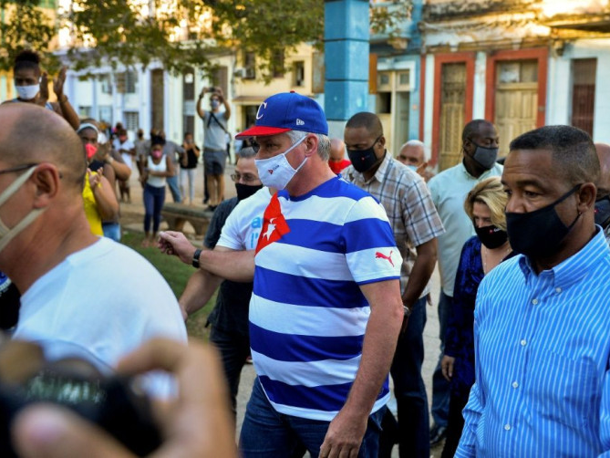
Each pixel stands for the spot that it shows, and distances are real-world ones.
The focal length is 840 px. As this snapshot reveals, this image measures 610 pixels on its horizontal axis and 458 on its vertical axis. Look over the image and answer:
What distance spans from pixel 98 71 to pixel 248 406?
4508 centimetres

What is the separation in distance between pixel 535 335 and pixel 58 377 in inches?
68.6

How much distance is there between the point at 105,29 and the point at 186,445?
1277 cm

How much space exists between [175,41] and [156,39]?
3.56 ft

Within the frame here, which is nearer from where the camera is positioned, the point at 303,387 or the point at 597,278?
the point at 597,278

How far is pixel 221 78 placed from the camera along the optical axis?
36.7 meters

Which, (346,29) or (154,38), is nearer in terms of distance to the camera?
(346,29)

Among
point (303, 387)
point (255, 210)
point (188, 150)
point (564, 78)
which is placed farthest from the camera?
point (564, 78)

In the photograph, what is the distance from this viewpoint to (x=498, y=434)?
99.4 inches

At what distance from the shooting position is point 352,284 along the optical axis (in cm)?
335

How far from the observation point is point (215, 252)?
4.11 m

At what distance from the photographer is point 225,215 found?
5.09 meters

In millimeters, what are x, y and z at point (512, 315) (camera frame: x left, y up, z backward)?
(-635, -263, -2571)

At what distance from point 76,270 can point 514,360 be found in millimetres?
1373

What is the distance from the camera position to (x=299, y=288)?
3.33 metres

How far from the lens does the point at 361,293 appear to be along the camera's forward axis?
339 cm

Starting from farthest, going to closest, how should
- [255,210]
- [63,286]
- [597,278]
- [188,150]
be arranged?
[188,150]
[255,210]
[597,278]
[63,286]

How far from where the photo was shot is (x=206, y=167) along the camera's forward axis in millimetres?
16155

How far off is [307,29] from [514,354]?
12560 mm

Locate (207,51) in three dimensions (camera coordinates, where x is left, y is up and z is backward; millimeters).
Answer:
(1711, 3110, -14757)

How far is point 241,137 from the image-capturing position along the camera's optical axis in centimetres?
375

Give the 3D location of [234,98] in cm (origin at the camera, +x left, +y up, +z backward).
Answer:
(294, 544, -3525)

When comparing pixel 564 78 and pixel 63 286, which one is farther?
pixel 564 78
